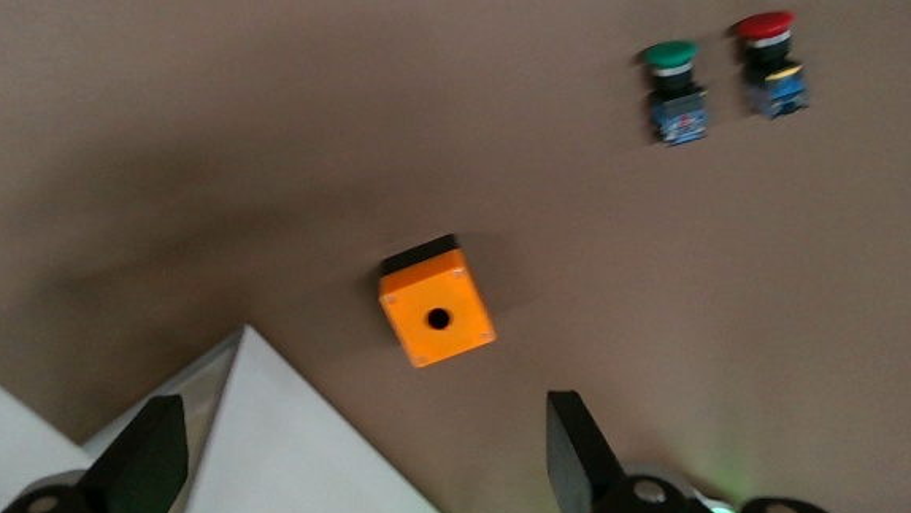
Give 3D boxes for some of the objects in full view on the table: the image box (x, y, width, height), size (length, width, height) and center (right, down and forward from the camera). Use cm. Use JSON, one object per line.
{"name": "green push button", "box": [646, 40, 52, 30], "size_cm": [3.5, 1.6, 3.1], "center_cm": [16.8, -16.0, 48.3]}
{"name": "orange box", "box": [379, 235, 116, 132], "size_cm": [8.2, 7.5, 6.3], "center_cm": [-1.8, 3.4, 54.5]}

